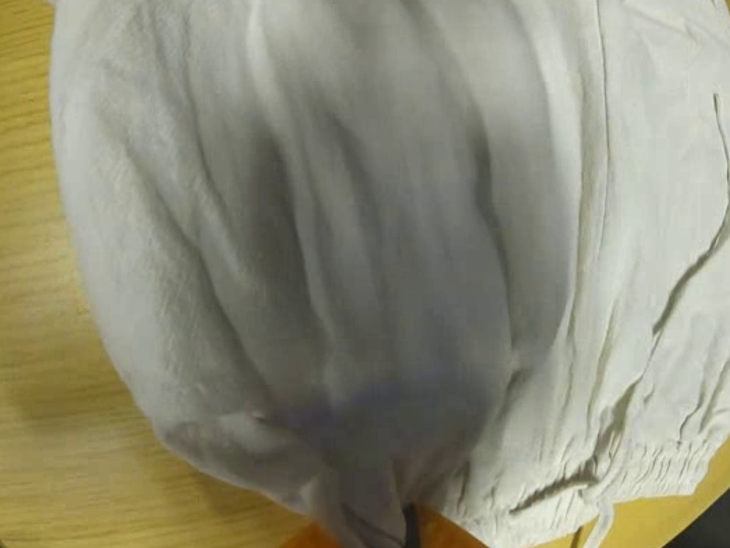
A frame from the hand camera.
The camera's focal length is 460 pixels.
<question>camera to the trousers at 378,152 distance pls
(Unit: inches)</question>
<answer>About 4.5 inches.</answer>
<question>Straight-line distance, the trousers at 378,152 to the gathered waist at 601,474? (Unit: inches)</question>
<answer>About 6.8 inches.</answer>
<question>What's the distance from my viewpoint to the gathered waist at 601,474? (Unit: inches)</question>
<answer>About 6.2 inches.</answer>
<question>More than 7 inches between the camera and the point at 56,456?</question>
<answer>No.</answer>
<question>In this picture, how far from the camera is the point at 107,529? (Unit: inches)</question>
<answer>About 4.2 inches.</answer>
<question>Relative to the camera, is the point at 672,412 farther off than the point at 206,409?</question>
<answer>Yes.</answer>
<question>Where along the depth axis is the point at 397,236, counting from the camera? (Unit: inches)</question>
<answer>About 4.7 inches.</answer>
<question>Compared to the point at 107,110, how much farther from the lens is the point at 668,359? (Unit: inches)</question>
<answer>About 3.2 inches.</answer>
